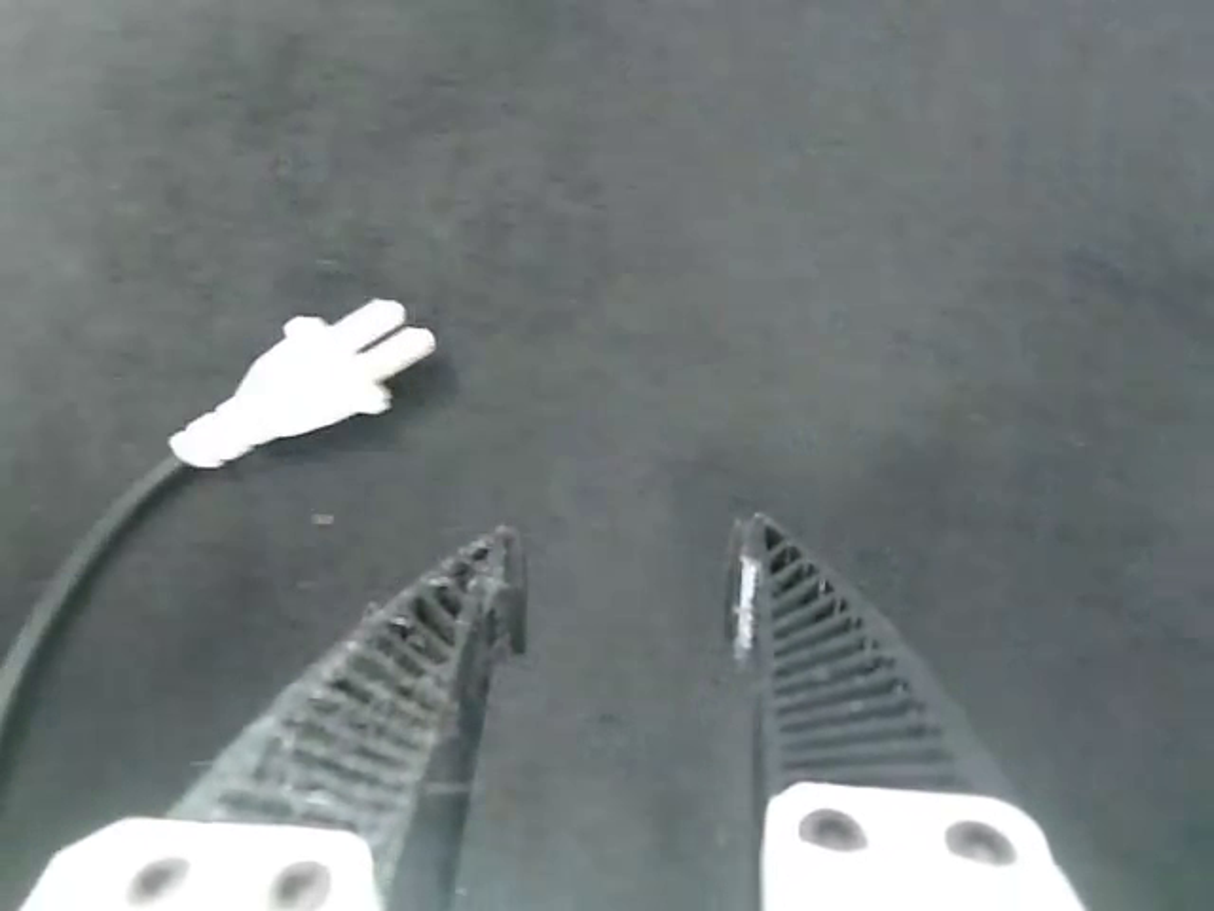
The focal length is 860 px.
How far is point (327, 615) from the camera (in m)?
0.18
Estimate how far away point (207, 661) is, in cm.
17.7
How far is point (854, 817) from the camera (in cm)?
7.7
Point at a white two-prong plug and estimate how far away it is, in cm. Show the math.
Position in the image: (323, 378)
Edge pixels: (284, 337), (314, 428)
Span in the image = √((314 − 284)² + (428 − 337)²) = 96 px
Real span ≈ 1.9 cm
Distance from the camera = focal length × real span / span in the image = 860 × 1.9 / 96 = 17.0 cm
